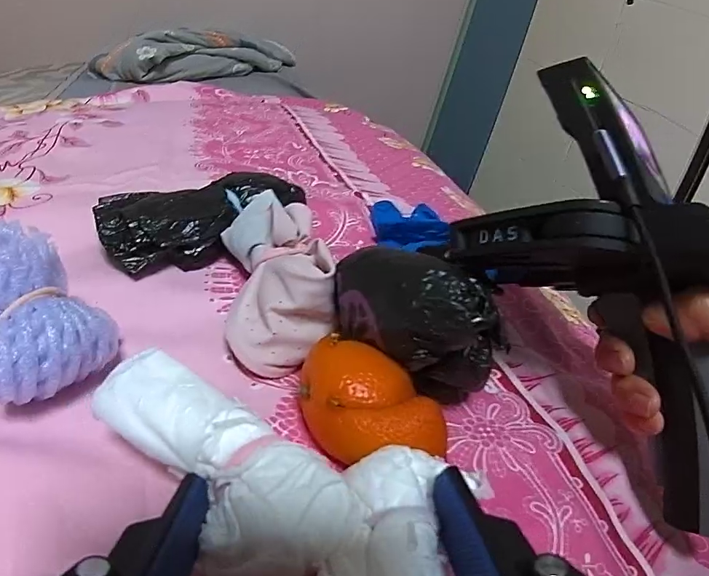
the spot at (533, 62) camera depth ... 123.6 cm.
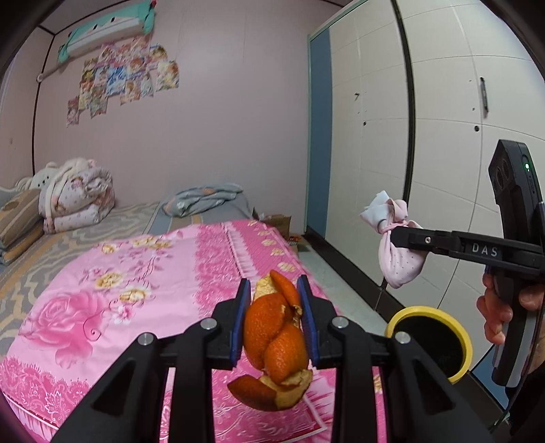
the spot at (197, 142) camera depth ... 156.4 cm.
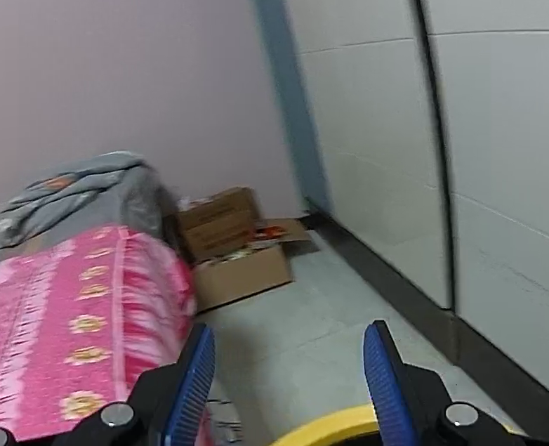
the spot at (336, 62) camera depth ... 114.8 cm.
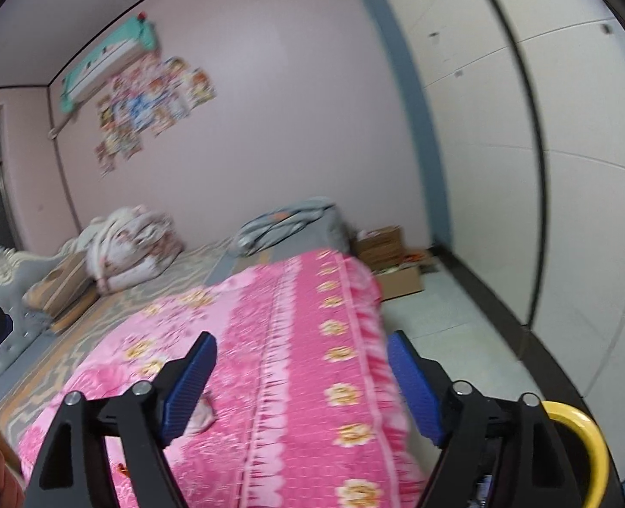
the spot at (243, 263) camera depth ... 121.8 cm.
